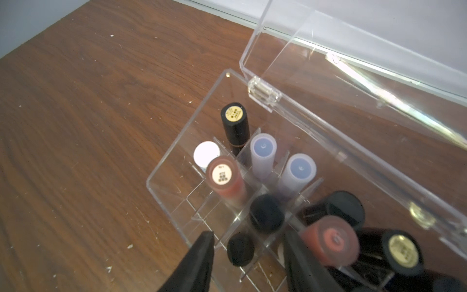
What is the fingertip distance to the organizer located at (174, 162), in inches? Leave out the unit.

5.6

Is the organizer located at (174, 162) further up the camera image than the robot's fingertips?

yes

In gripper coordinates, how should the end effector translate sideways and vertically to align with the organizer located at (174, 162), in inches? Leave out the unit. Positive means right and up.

[-3.4, -0.8]

